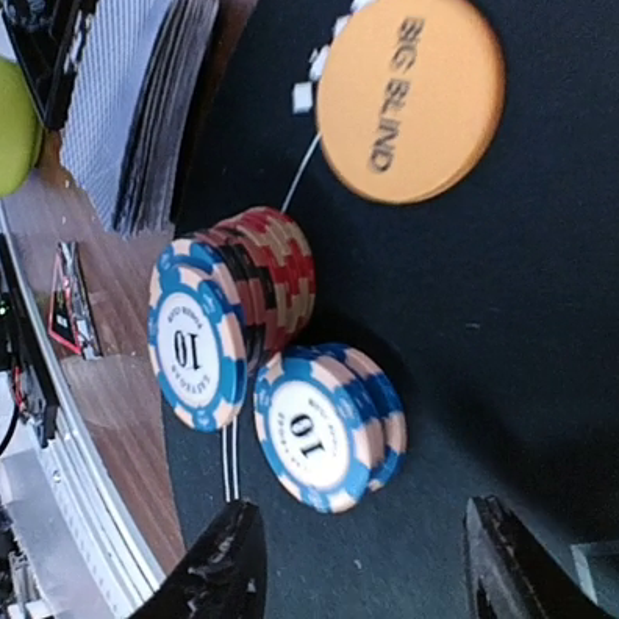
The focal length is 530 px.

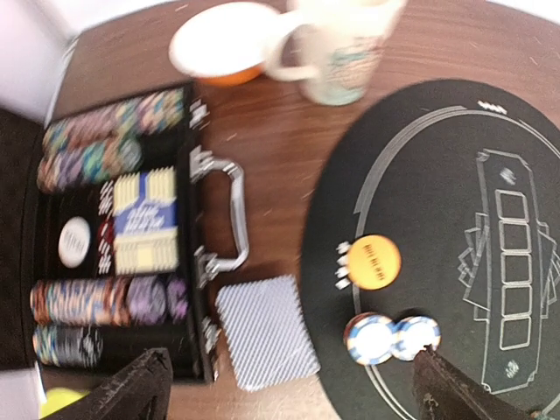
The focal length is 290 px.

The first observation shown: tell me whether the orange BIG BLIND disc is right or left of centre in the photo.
right
